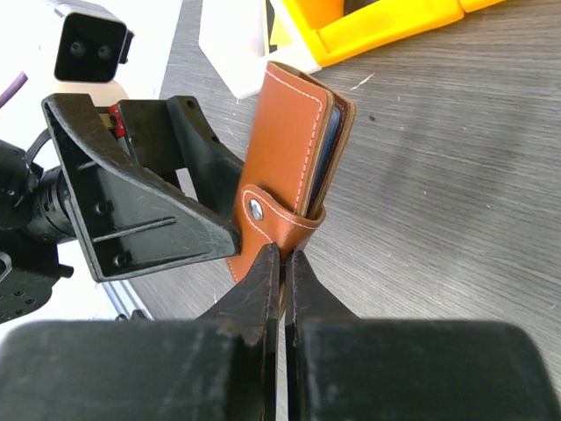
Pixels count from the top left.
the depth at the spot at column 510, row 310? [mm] 217 mm
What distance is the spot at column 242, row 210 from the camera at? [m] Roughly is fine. 0.17 m
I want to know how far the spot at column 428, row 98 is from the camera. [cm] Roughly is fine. 27 cm
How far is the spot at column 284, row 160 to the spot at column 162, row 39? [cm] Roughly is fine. 61 cm
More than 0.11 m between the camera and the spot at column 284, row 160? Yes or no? Yes
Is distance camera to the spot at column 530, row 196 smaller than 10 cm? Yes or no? No
